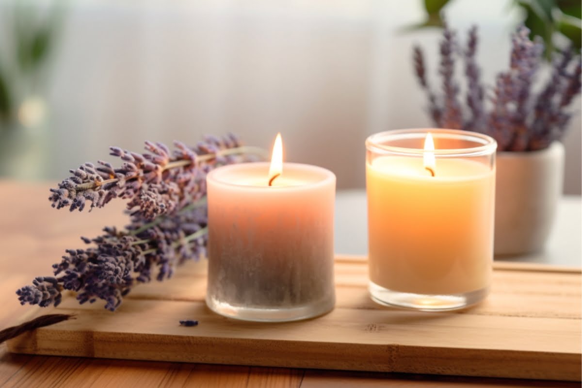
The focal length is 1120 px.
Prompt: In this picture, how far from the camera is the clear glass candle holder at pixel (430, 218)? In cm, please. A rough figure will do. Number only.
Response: 65

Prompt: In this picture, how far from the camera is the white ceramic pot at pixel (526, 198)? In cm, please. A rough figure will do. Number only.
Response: 78

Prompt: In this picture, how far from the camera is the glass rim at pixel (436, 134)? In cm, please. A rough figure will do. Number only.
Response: 70

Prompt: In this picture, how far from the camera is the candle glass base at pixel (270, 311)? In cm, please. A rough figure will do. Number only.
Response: 64

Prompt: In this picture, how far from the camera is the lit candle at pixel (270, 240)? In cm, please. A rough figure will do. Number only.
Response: 64

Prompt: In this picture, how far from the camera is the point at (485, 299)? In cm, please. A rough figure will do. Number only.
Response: 67

